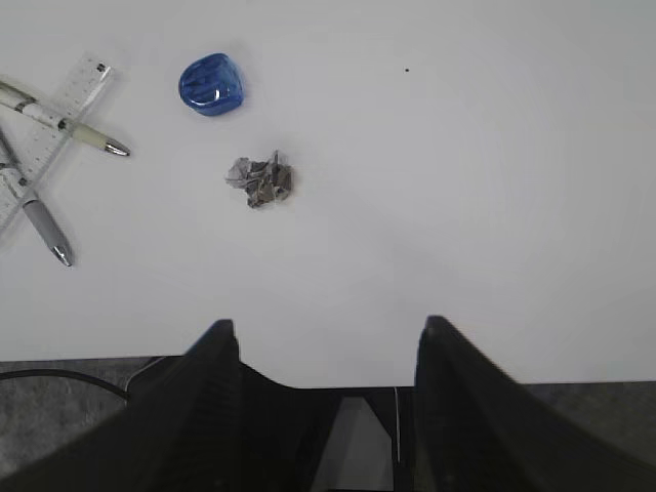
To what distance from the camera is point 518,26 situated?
0.329m

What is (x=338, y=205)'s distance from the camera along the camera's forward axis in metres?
0.340

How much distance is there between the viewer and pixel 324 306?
1.104 ft

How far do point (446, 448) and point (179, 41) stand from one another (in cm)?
35.0

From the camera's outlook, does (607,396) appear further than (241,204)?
Yes

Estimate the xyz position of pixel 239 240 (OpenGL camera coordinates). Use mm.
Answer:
(-63, -9, -349)

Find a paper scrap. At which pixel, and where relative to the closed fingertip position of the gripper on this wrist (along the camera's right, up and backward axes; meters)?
(260,180), offset (-0.044, 0.055, -0.207)

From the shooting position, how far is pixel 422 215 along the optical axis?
330 millimetres

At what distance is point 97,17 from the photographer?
381 mm

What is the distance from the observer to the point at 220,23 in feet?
1.196

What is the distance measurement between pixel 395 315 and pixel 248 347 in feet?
0.335

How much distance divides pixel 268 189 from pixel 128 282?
0.125 meters

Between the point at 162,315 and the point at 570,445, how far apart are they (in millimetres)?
324

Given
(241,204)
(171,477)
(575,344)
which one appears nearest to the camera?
(171,477)

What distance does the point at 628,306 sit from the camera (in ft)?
1.007

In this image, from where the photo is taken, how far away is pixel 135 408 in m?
0.080

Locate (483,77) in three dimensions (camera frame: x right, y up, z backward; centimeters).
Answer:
(10.0, 9.8, -33.0)

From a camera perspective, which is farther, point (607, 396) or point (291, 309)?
point (607, 396)
